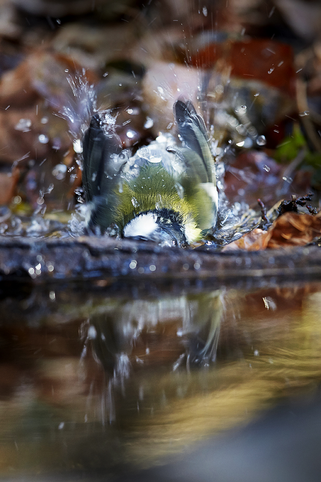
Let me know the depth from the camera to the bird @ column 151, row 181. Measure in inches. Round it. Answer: 12 in
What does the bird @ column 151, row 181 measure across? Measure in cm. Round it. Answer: 7 cm
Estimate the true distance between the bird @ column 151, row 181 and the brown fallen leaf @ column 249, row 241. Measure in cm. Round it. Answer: 6 cm
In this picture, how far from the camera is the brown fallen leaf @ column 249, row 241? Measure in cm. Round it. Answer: 32 cm
